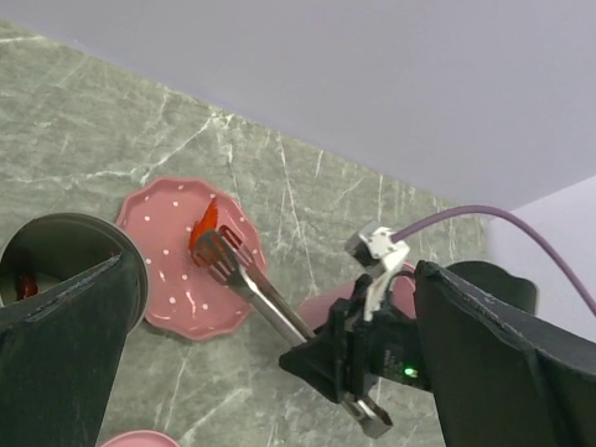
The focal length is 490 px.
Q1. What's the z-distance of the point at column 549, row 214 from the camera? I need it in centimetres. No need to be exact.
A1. 104cm

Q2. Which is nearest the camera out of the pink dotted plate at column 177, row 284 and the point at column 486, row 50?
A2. the pink dotted plate at column 177, row 284

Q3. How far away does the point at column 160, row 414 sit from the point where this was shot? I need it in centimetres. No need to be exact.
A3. 49cm

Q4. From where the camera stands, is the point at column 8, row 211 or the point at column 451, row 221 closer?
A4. the point at column 8, row 211

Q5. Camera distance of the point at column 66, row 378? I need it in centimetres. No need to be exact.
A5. 11cm

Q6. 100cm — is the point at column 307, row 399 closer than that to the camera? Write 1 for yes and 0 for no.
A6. 1

